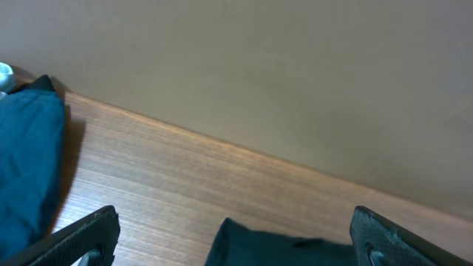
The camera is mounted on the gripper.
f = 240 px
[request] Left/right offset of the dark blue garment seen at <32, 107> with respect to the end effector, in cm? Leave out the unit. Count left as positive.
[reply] +26.1
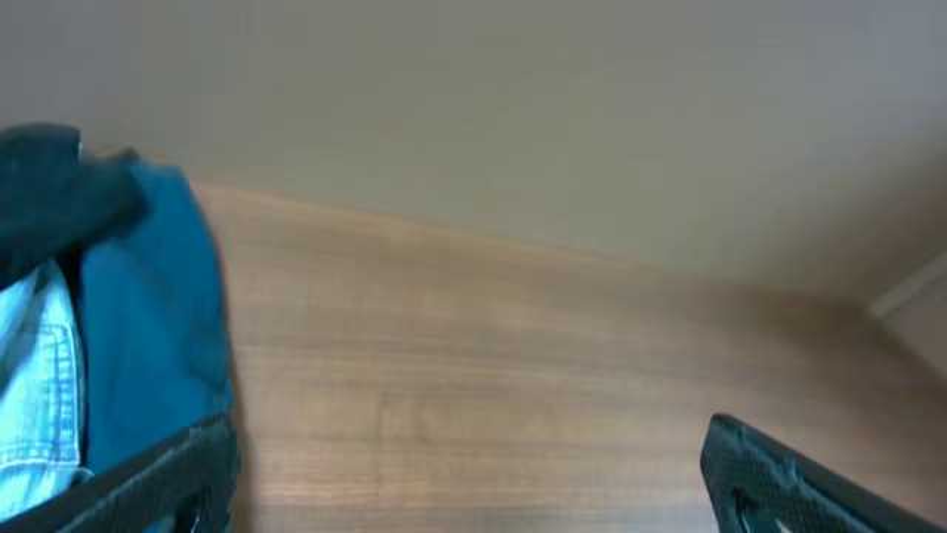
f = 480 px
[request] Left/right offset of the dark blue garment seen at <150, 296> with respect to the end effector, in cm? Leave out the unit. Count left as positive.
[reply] +24.0
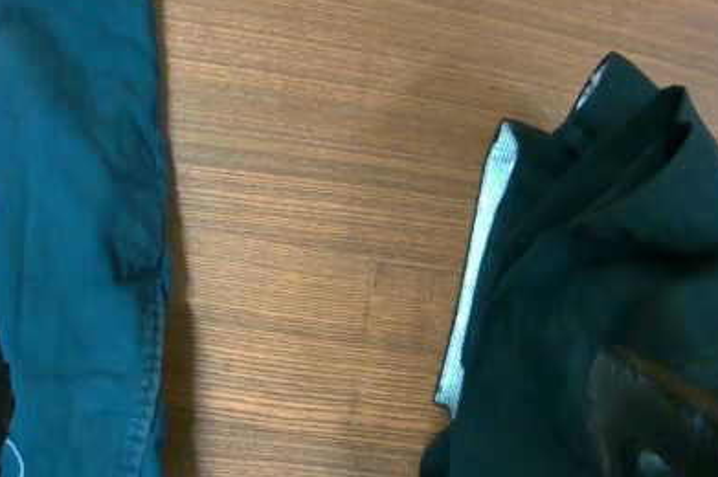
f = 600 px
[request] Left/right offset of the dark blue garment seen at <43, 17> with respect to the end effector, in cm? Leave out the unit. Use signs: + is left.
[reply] +14.3
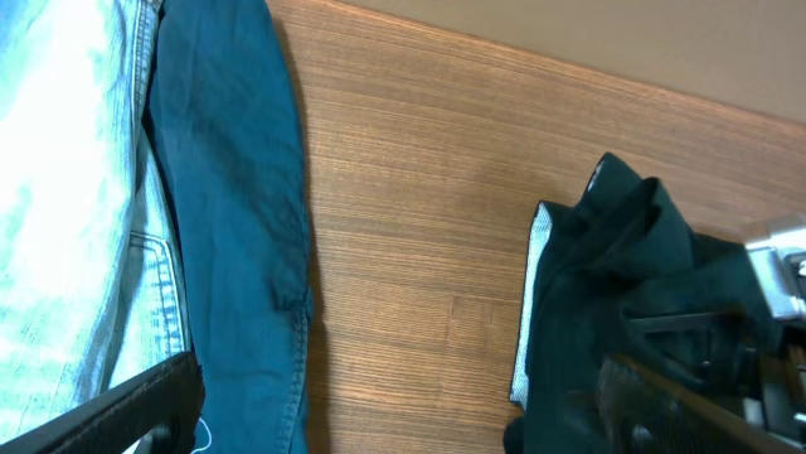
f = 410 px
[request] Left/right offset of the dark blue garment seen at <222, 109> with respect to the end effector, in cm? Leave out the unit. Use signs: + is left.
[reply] +14.8
